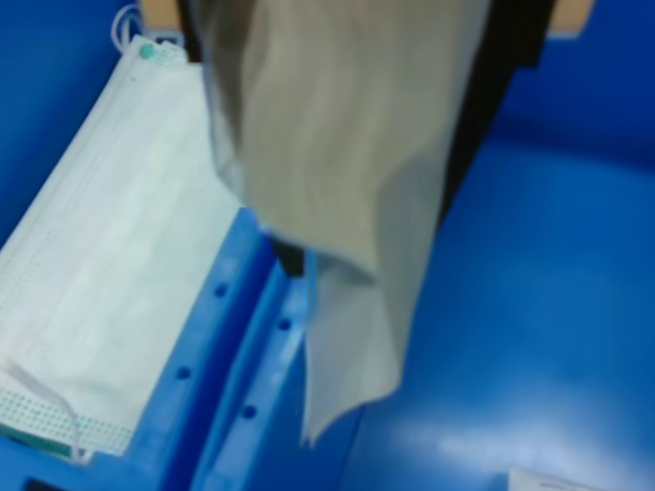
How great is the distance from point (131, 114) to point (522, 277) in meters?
0.171

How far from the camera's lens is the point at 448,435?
0.273m

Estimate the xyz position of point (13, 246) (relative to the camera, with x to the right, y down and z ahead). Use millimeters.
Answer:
(-119, 1, 305)

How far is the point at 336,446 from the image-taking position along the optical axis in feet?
0.807

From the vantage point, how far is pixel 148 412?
0.168 m

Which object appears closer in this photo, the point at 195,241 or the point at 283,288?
the point at 283,288

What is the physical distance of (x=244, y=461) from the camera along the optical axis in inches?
6.27

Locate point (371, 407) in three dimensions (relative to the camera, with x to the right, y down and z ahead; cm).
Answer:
(1.6, 5.8, 28.2)

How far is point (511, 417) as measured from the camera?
275 millimetres

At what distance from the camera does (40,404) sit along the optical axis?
0.891ft

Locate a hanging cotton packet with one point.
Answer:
(344, 179)

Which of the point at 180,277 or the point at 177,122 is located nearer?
the point at 180,277

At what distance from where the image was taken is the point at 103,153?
1.065ft

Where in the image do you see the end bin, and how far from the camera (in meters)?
(577, 349), 0.284 meters

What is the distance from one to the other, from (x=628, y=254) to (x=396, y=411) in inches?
4.11

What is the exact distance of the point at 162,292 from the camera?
291 mm

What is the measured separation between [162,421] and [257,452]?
0.84 inches

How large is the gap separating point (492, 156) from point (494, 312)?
2.71 inches

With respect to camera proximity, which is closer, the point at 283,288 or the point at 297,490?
the point at 283,288
